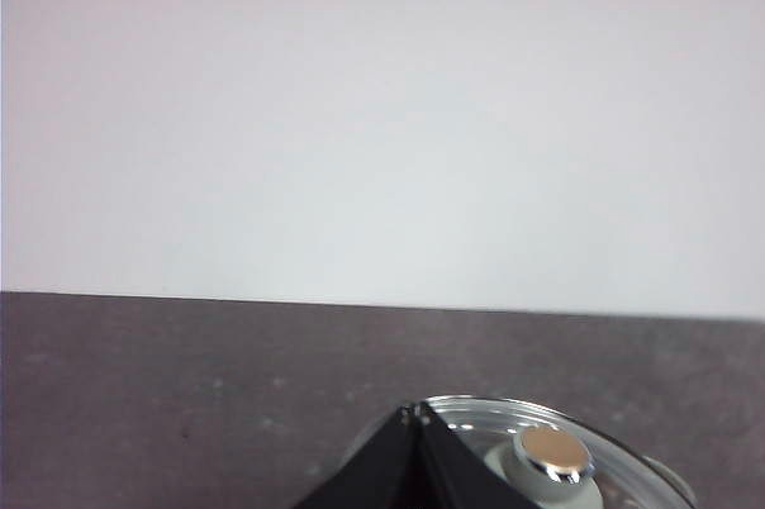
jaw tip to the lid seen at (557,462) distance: 20.2 centimeters
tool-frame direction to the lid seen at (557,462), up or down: down
